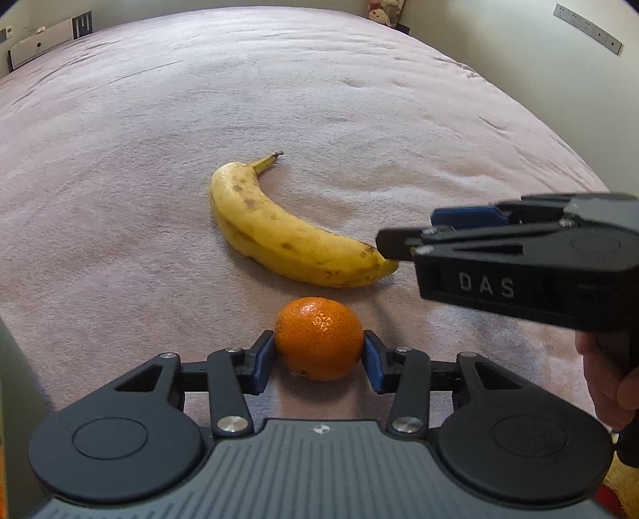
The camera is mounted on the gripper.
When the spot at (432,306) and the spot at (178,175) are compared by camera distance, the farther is the spot at (178,175).
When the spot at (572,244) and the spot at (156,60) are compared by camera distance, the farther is the spot at (156,60).
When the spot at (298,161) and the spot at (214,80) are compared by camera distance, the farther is the spot at (214,80).
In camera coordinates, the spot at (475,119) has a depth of 42.1 cm.
